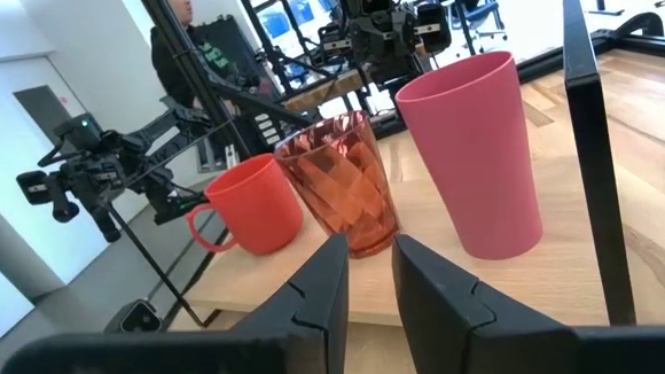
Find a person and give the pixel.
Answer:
[210,56]

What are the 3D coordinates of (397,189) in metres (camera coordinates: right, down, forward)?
(0.076, 0.003, 0.436)

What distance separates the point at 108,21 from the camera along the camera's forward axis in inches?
137.43

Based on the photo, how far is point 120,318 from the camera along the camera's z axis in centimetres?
43.1

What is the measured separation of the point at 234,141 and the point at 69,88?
402.7 cm

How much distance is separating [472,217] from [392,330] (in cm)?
11.4

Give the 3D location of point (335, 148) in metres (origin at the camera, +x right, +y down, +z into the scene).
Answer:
(0.003, -0.030, 0.293)

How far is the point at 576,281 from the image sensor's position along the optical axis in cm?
22.2

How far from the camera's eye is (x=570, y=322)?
0.199m

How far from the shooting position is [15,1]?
3569 mm

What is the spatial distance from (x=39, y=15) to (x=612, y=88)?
4641 mm

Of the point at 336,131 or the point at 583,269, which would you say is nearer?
the point at 583,269

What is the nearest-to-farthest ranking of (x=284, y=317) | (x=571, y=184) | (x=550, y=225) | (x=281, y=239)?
(x=284, y=317)
(x=550, y=225)
(x=571, y=184)
(x=281, y=239)

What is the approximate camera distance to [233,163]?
76.2 cm

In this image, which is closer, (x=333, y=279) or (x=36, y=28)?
(x=333, y=279)

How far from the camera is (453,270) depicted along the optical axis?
0.082m

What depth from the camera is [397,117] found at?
2.499 ft

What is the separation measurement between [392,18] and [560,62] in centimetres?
35.0
